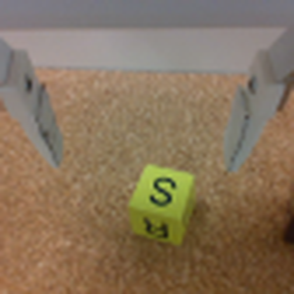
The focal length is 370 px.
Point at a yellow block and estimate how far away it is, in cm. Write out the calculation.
Location: (162, 204)
Edges: (154, 235), (170, 170)
Span in the image = sqrt((170 - 154)^2 + (235 - 170)^2) = 67 px
Real span ≈ 4.2 cm
Distance = focal length * real span / span in the image = 370 * 4.2 / 67 = 23.2 cm
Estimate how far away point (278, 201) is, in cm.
25.9
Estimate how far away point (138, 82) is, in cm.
35.3
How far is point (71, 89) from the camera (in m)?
0.350
